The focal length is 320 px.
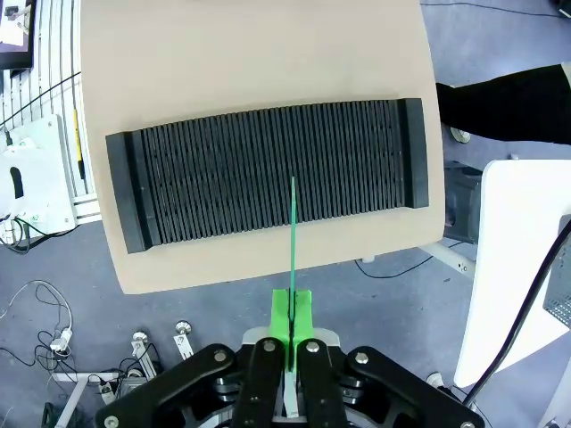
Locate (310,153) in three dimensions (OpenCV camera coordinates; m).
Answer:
(0.038, -0.103, 0.471)

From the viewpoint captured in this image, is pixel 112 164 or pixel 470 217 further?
pixel 470 217

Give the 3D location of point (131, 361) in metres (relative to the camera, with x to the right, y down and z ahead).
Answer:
(-0.855, 0.777, 1.523)

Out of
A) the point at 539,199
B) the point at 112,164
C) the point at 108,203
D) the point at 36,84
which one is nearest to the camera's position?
the point at 112,164

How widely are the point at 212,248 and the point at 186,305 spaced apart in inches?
44.25

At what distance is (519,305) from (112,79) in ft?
3.42

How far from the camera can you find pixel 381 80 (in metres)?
0.48

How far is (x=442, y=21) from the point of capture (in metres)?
1.30

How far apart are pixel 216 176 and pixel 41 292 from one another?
1601 mm

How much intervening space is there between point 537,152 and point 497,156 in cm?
40.6

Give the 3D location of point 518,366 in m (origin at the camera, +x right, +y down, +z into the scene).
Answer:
(1.831, 1.134, 1.833)

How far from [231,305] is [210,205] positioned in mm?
1161

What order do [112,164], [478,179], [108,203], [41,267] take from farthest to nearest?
1. [41,267]
2. [478,179]
3. [108,203]
4. [112,164]

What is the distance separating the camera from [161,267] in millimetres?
498

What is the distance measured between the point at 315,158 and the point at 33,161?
53.6 cm

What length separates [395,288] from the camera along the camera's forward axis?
1649mm

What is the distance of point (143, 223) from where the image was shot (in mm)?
443

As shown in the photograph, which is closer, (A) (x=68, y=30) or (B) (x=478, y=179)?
(A) (x=68, y=30)

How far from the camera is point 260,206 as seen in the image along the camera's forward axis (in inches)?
18.93

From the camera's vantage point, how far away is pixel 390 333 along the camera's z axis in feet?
5.65

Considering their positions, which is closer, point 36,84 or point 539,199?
point 36,84

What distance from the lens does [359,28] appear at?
0.45 meters

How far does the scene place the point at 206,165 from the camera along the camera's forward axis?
451 mm
